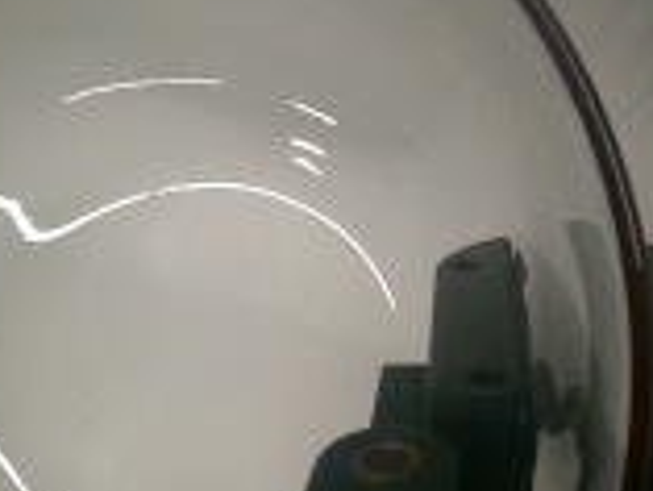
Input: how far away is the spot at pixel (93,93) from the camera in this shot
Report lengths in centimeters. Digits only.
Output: 14.8
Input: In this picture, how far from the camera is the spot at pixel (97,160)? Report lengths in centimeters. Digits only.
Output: 15.6
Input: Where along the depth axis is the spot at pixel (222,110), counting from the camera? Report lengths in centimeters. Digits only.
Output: 14.4
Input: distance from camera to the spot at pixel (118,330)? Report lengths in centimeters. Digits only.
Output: 16.3
